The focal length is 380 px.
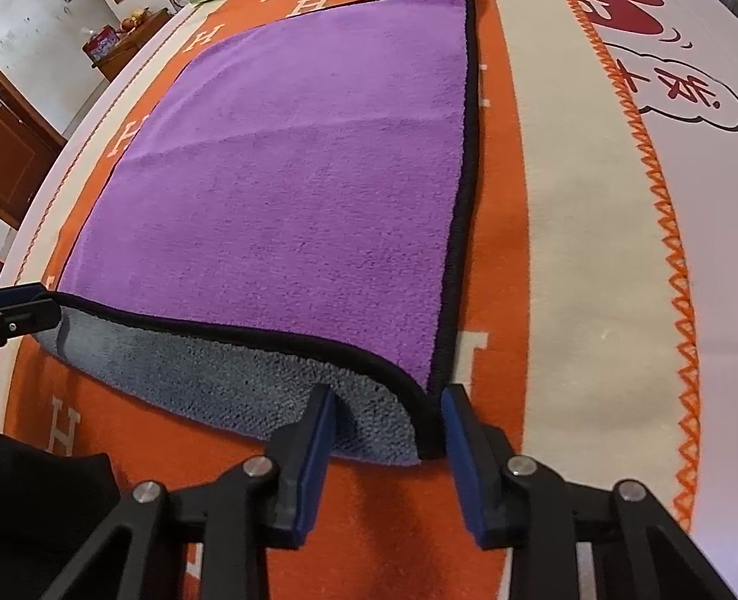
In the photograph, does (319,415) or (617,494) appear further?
(319,415)

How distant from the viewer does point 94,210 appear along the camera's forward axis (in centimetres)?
24.4

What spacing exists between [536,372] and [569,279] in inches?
1.60

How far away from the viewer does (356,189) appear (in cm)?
17.5

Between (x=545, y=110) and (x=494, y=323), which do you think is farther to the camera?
(x=545, y=110)

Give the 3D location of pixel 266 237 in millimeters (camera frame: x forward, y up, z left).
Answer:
(177, 30, 50)

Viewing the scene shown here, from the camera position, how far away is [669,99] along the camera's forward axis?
157 mm

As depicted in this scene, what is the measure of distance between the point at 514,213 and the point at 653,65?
18.9 centimetres

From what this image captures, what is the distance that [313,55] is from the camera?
239 millimetres

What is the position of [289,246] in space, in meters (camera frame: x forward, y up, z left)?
(0.171, 0.025, 0.037)

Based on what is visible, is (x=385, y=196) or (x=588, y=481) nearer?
(x=588, y=481)

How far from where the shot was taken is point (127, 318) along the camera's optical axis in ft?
0.564

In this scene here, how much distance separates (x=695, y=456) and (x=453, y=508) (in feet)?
0.320

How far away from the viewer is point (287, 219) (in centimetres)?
17.9

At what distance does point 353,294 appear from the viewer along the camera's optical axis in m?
0.153

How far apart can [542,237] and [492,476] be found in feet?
0.351

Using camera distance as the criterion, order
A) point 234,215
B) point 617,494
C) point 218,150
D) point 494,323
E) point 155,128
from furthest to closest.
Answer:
1. point 155,128
2. point 218,150
3. point 234,215
4. point 494,323
5. point 617,494

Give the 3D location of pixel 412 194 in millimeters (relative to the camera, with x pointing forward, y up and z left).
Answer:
(165, 48, -19)

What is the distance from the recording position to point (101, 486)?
13.3 cm

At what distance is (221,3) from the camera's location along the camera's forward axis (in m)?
0.410

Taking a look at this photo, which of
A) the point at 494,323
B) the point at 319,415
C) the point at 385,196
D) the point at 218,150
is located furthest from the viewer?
the point at 218,150

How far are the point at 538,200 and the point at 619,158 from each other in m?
0.057

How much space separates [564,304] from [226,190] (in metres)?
0.184
